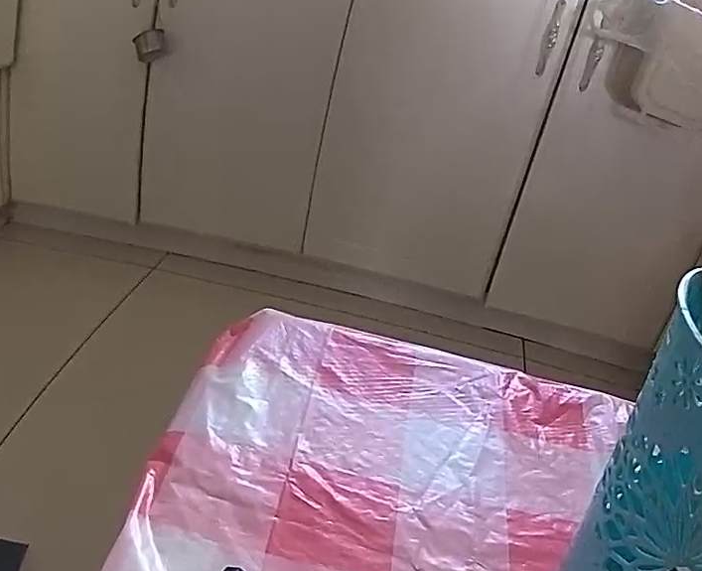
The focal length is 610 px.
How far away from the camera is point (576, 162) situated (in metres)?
1.00

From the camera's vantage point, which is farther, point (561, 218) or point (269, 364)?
point (561, 218)

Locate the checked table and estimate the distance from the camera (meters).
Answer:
(356,523), 0.259 meters

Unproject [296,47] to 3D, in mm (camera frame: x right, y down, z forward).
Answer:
(-107, -423, 1024)

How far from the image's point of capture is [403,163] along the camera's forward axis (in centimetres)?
108.5

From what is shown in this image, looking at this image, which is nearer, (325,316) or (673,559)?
(673,559)

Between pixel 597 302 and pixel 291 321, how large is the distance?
2.943 ft

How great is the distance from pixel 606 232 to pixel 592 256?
55mm

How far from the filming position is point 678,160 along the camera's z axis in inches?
37.38

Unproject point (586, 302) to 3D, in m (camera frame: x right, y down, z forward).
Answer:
(0.452, 0.023, 1.124)

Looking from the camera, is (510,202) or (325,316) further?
(325,316)

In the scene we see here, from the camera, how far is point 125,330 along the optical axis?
3.458 ft

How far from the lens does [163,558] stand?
0.734ft

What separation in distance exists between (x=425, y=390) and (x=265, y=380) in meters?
0.09

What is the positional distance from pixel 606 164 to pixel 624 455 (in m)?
0.92

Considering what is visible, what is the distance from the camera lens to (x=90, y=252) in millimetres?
1260

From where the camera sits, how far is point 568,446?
1.078 ft

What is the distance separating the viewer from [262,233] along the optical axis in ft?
4.00
